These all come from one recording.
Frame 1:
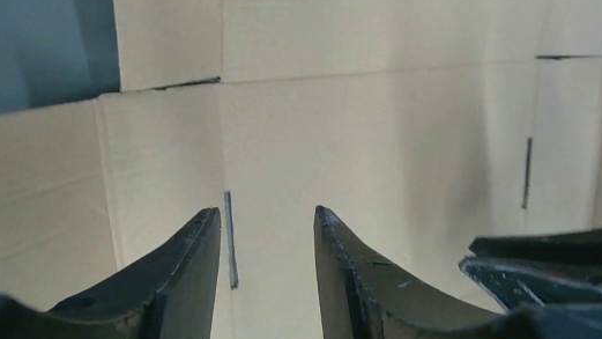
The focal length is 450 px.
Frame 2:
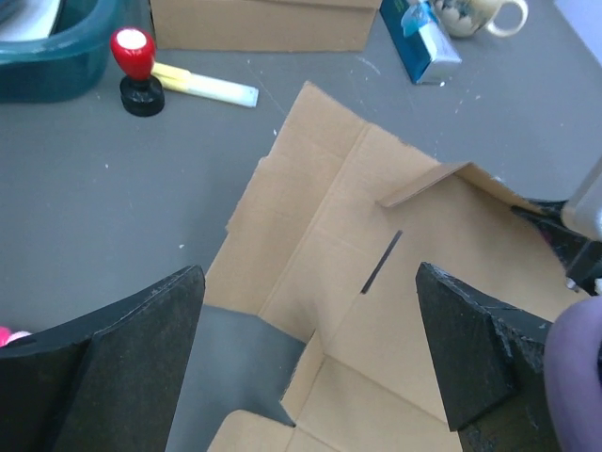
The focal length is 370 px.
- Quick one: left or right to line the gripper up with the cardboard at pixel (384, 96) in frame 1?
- right
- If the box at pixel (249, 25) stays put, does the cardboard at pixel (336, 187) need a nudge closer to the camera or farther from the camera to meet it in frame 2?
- farther
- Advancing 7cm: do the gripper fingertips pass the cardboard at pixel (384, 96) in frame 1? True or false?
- false
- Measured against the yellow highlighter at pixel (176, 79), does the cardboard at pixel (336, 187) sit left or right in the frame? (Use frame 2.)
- right
